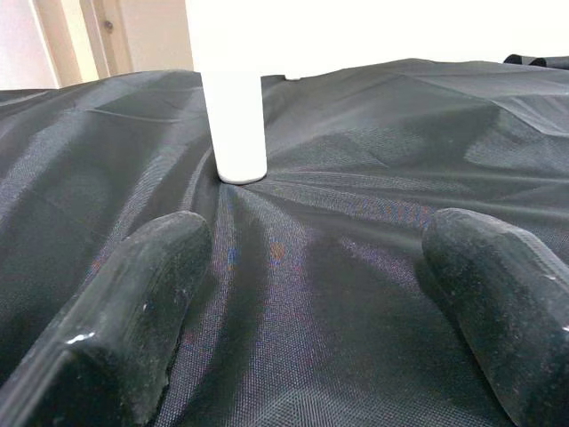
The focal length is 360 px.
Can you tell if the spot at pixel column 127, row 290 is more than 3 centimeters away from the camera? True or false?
true
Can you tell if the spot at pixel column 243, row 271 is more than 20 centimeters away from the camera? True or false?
false
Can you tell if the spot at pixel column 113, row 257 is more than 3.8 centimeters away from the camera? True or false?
true
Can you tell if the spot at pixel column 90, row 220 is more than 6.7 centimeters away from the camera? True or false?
true
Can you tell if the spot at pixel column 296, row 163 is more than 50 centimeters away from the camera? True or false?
false
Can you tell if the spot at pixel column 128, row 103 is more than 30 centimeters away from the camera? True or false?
false
